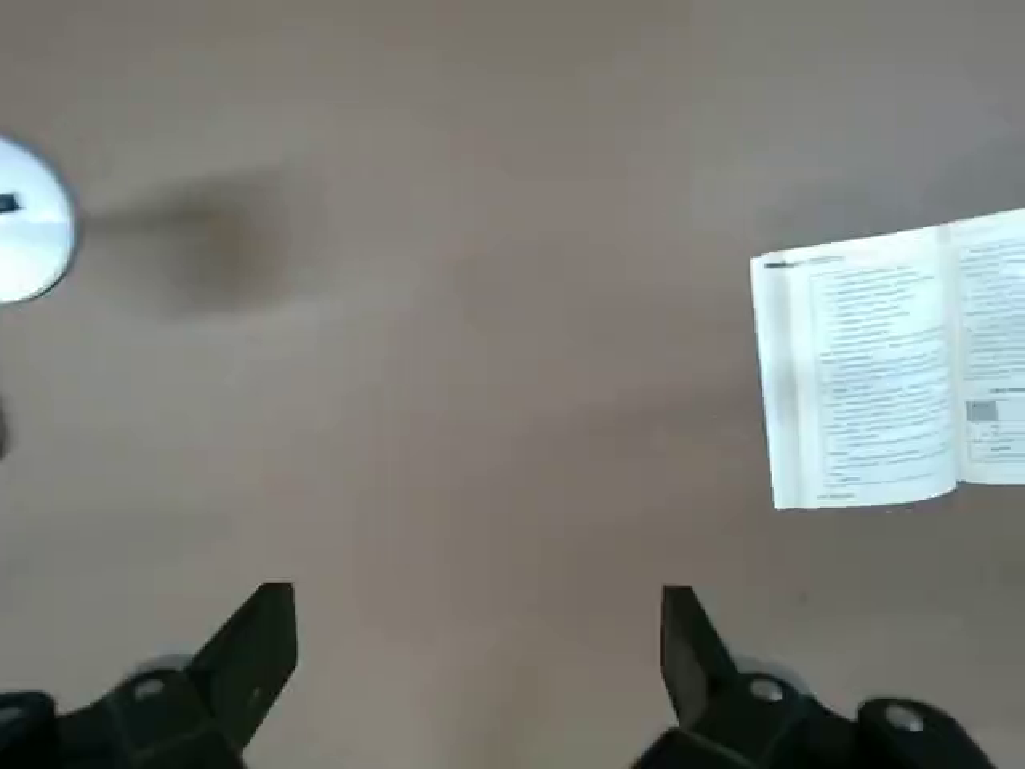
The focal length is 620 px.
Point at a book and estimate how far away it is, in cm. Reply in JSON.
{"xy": [889, 367], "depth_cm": 53.4}
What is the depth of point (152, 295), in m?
0.553
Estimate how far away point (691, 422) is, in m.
0.577
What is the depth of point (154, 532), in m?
0.589
